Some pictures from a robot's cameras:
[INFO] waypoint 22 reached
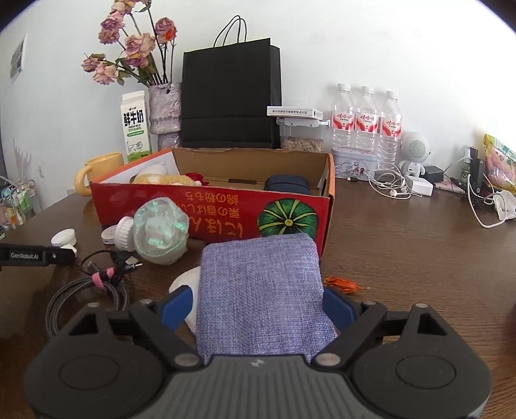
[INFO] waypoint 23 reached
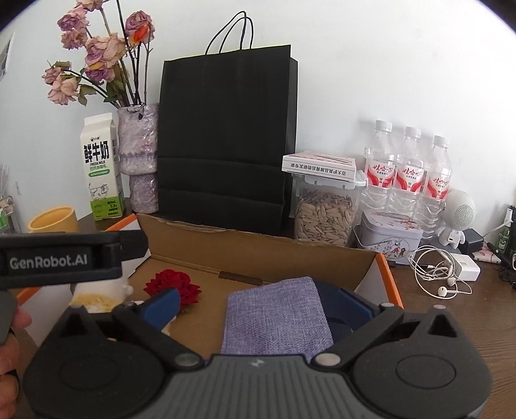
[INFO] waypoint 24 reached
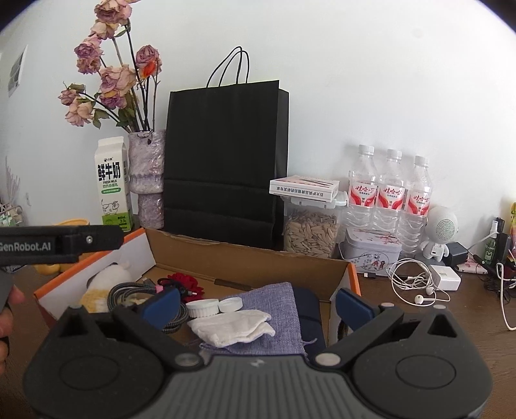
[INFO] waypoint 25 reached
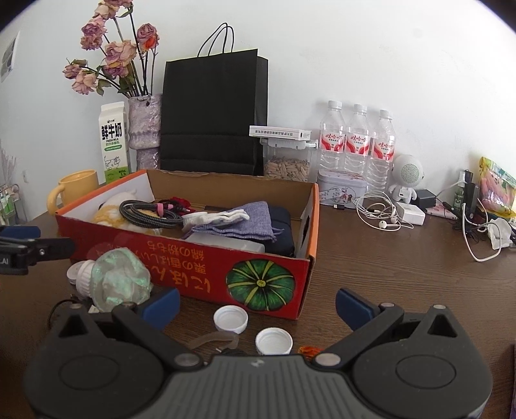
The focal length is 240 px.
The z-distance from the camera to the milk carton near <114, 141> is fifty-two centimetres.
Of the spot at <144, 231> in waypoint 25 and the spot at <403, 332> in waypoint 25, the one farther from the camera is the spot at <144, 231> in waypoint 25.
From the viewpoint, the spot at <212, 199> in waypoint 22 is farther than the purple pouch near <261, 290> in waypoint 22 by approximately nine centimetres.
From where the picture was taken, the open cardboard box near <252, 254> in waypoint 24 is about thirty-three centimetres away.
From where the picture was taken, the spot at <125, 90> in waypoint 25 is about forty-nine centimetres away.
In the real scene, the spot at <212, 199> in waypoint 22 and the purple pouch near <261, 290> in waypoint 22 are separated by thirteen centimetres, point to point.
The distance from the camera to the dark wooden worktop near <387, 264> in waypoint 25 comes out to thirty centimetres.
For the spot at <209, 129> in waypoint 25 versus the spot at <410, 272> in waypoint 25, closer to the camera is the spot at <410, 272> in waypoint 25.
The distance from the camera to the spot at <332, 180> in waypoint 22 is twenty-five centimetres.
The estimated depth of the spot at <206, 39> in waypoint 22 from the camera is fifty-four centimetres.
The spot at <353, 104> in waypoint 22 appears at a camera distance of fifty-one centimetres.
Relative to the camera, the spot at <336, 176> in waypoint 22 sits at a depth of fifty-one centimetres.
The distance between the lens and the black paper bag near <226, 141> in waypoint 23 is thirty-eight centimetres.
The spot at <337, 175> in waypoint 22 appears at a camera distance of fifty-one centimetres.
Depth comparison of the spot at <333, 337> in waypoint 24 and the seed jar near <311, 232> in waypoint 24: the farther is the seed jar near <311, 232> in waypoint 24.
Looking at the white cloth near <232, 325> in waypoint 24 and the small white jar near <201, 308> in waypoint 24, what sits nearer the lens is the white cloth.
